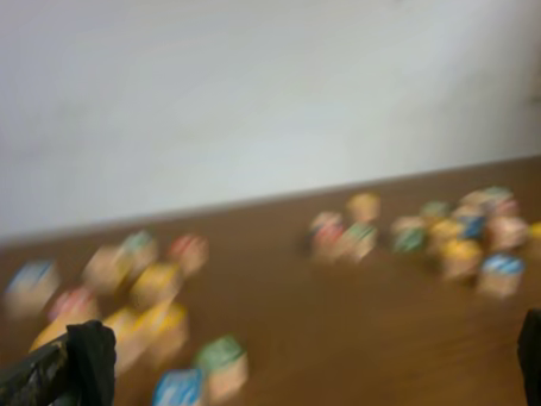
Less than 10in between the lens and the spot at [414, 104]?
No.
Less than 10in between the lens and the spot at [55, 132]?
No.
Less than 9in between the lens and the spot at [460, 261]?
No.
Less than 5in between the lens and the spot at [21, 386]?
Yes.
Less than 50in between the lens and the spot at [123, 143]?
Yes.
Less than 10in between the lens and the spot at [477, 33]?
No.
